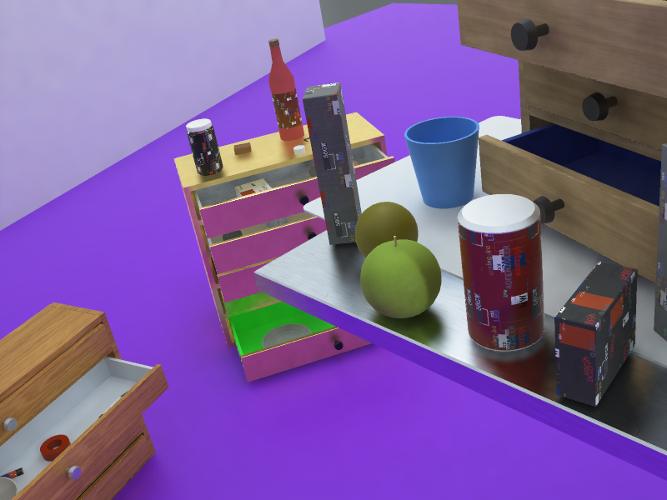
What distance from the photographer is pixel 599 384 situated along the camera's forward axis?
562mm

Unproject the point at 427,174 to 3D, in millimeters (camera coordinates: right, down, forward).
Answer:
(109, -88, 879)

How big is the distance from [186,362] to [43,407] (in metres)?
0.711

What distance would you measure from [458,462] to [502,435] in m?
0.141

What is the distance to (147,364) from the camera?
2382 mm

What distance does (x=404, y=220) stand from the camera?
2.523 feet

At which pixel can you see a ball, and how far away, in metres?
(384, 226), 0.762 metres

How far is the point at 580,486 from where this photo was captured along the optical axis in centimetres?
168.3

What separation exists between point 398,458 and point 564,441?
40.1 cm

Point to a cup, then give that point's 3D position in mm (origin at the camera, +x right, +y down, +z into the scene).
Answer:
(444, 161), at (127, -101, 859)

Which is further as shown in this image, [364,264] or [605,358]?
[364,264]

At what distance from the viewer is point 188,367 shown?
7.655 ft

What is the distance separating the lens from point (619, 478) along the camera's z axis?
1.683 meters

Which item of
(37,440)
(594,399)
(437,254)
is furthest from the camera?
(37,440)

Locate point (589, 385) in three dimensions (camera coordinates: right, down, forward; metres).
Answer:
(0.189, 0.100, 0.560)

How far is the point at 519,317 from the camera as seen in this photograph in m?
0.624

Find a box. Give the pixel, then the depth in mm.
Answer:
(595, 332), 534 mm

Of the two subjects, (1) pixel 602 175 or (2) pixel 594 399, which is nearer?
(2) pixel 594 399

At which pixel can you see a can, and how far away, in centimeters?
(502, 272), 60.3 centimeters

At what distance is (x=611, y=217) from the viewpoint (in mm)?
687

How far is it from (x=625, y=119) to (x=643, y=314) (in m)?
0.193
